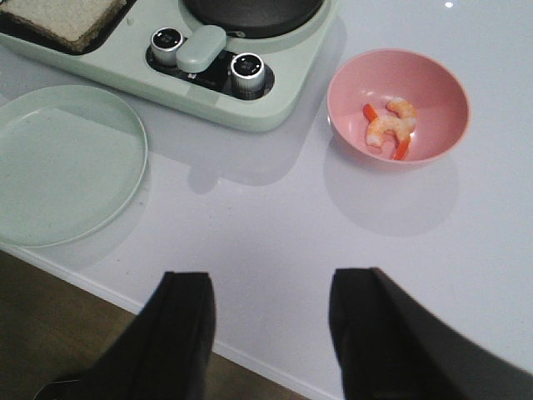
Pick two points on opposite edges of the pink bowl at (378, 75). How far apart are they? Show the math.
Actual size ~ 13.0 cm
Opposite edges: (329, 115), (467, 99)
Apparent size = sqrt((467 - 329)**2 + (115 - 99)**2) = 139 px
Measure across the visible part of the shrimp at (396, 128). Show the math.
Actual size ~ 5.2 cm
Opposite edges: (366, 131), (414, 127)
Apparent size = sqrt((414 - 366)**2 + (131 - 127)**2) = 48 px
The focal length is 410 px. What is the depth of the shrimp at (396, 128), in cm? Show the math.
Distance from the camera = focal length * actual size / apparent size = 410 * 5.2 / 48 = 44.4 cm
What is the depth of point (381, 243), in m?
0.40
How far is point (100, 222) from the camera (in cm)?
39.4
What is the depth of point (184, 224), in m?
0.40
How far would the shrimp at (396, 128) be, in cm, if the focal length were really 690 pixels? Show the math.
Distance from the camera = focal length * actual size / apparent size = 690 * 5.2 / 48 = 74.8 cm
